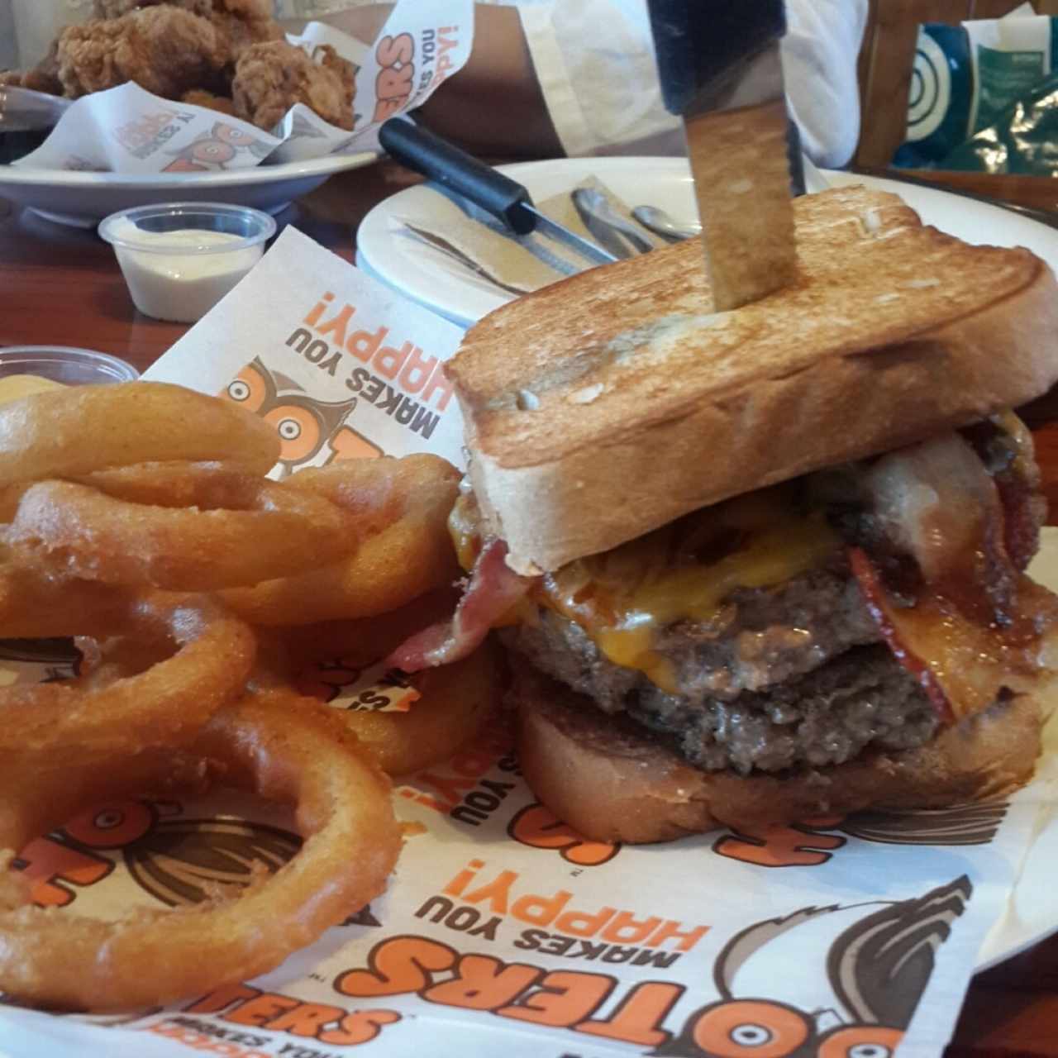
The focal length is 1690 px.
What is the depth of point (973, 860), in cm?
35.5
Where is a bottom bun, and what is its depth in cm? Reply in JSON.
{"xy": [693, 799], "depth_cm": 38.6}
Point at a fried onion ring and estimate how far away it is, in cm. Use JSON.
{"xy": [178, 526], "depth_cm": 38.0}
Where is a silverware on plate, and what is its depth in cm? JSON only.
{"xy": [480, 185], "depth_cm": 65.4}
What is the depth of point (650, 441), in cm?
36.1
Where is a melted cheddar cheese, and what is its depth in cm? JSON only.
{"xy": [674, 570], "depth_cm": 37.9}
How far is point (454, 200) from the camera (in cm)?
67.9
